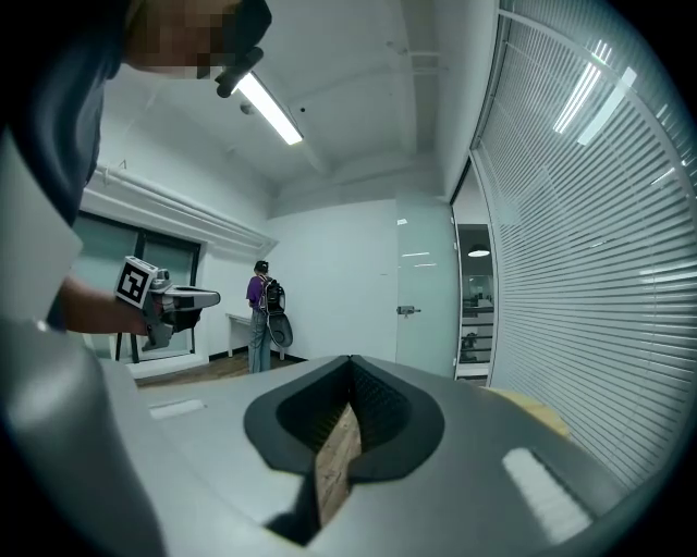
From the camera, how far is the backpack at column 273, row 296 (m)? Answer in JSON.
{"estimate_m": 1.96}
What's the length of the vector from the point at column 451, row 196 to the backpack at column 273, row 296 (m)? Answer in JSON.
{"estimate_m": 2.50}
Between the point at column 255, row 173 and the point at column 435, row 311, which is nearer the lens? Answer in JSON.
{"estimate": "point at column 435, row 311"}
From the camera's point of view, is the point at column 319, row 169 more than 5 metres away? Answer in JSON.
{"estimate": false}
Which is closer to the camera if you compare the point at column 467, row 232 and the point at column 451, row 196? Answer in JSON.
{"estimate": "point at column 451, row 196"}
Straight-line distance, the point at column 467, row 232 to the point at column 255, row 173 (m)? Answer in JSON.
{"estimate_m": 3.80}
